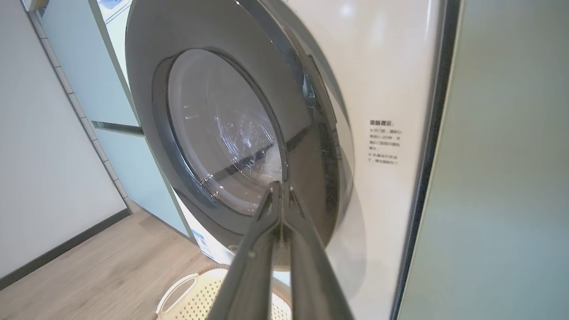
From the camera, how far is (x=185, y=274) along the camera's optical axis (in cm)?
74.6

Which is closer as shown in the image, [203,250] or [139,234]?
[203,250]

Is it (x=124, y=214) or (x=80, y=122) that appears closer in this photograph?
(x=80, y=122)

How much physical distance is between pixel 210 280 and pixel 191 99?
0.46m

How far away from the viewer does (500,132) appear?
0.17 meters

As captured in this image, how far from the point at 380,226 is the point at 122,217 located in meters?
1.34

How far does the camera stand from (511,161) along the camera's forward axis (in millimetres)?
173

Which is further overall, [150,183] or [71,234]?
[71,234]

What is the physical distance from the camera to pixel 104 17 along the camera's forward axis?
1.477 feet

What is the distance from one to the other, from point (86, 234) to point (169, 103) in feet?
3.49

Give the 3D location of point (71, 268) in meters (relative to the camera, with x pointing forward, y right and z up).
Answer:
(0.848, -0.868, -0.447)

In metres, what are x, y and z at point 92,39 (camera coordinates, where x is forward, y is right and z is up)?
(0.530, -0.485, 0.305)

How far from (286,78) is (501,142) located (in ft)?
0.65

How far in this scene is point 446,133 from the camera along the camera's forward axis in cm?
19.1

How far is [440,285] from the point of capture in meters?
0.27

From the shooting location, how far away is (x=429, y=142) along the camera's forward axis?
0.665ft

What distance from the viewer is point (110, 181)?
110.9 centimetres
